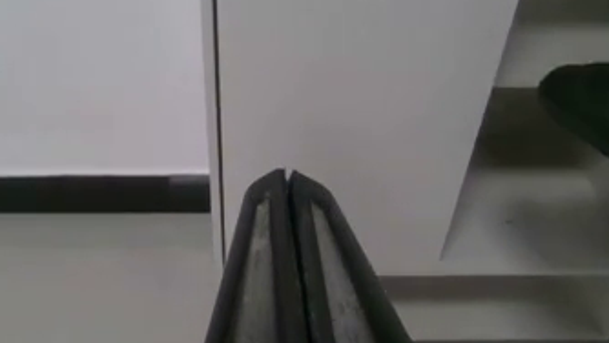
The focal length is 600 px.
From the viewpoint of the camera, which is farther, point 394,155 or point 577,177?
point 577,177

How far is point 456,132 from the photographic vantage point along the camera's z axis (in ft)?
1.691

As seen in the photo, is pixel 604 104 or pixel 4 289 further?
pixel 4 289

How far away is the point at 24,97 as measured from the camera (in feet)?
2.307

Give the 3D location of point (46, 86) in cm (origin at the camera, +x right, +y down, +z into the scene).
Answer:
(-31.6, -10.4, 69.9)

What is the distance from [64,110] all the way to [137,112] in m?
0.091

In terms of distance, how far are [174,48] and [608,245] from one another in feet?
1.749

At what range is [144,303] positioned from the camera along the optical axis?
699 millimetres

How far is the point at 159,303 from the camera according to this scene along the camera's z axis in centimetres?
70.1

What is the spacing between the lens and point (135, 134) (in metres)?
0.749

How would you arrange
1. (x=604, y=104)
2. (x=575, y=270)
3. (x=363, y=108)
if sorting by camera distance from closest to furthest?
(x=604, y=104) < (x=363, y=108) < (x=575, y=270)

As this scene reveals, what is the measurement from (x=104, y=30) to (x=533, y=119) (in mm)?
541

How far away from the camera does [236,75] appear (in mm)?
458

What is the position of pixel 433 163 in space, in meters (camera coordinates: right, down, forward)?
(0.109, -0.006, 0.533)

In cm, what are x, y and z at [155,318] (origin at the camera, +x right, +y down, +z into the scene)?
(-18.0, 17.6, 68.6)

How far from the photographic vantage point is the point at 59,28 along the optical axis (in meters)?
0.662

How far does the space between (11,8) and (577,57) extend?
59.3 cm

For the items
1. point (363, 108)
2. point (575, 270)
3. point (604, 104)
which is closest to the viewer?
point (604, 104)

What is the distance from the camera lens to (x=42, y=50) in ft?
2.212

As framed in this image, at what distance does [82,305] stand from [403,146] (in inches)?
17.05

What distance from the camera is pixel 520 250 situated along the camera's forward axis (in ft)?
2.174

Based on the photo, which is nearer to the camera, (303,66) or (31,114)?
(303,66)

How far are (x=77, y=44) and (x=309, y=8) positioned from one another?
1.183 ft
